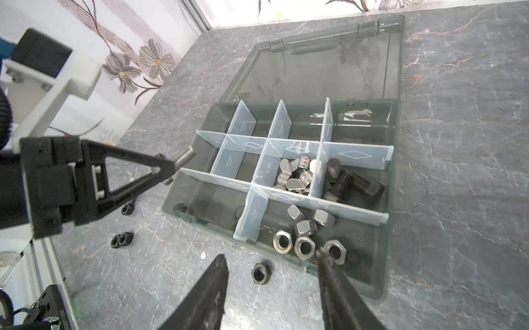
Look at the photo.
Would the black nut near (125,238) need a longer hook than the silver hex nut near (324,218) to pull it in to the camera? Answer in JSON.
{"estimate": "yes"}
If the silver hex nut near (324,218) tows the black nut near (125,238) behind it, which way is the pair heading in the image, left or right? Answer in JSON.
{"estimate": "right"}
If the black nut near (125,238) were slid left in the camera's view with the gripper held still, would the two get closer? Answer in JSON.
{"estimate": "no"}
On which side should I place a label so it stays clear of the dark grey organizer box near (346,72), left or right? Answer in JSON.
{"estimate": "left"}
